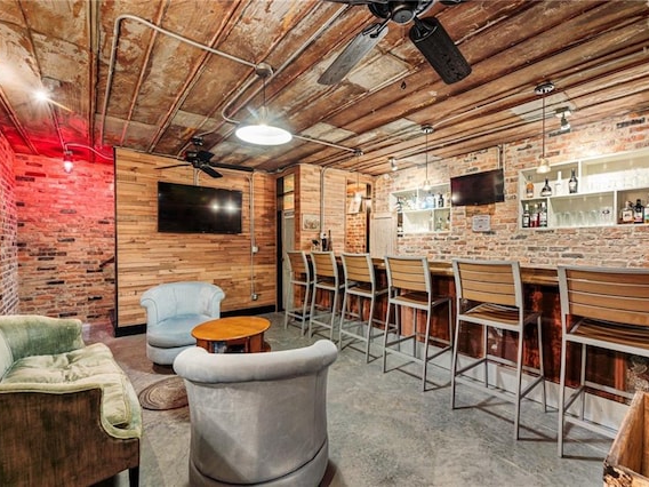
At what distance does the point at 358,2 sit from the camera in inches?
53.3

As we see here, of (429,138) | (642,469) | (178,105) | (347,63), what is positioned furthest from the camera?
(429,138)

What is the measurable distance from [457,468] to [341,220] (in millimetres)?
4430

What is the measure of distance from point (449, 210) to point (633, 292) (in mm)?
3649

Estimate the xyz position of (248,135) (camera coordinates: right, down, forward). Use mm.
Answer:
(-660, -945, 2649)

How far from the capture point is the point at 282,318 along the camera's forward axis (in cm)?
540

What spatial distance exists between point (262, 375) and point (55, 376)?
1.60 metres

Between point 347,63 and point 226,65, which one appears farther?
point 226,65

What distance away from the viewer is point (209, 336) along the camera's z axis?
2.49 m

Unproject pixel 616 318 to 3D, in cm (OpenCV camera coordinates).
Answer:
(169, 43, 169)

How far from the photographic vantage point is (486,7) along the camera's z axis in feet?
5.85

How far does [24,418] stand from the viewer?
4.10 feet

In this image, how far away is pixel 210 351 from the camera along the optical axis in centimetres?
249

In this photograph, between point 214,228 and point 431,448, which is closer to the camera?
point 431,448

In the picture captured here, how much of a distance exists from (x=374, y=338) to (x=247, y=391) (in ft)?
8.21

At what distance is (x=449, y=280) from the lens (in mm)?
2919

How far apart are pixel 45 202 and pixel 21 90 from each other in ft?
8.75

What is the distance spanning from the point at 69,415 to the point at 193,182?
4334 mm

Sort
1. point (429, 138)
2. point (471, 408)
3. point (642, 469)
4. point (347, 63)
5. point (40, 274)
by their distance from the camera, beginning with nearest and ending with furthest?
point (642, 469) → point (347, 63) → point (471, 408) → point (429, 138) → point (40, 274)

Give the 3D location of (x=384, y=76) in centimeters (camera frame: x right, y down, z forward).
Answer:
(51, -142, 253)

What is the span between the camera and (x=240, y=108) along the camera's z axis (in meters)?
3.13

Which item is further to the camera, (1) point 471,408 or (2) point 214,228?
(2) point 214,228

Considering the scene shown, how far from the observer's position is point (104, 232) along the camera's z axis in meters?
5.29
